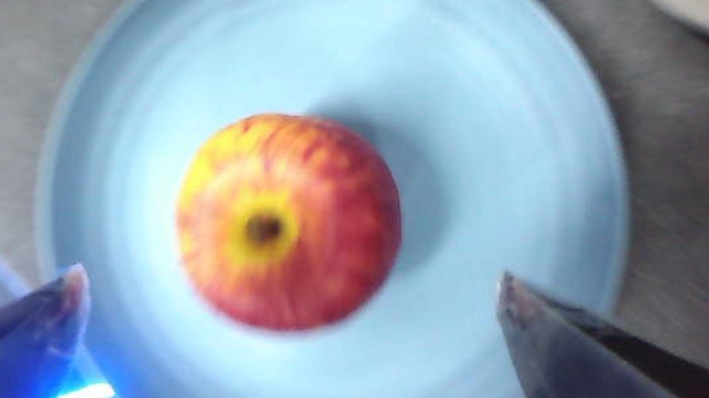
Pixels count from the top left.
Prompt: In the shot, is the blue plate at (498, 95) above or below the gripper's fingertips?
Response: Above.

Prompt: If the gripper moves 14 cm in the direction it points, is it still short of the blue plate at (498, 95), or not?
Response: No.

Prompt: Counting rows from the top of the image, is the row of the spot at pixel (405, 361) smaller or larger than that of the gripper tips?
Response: Larger.

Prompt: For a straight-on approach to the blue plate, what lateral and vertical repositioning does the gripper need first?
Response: 7.2 cm to the right; 2.2 cm up.

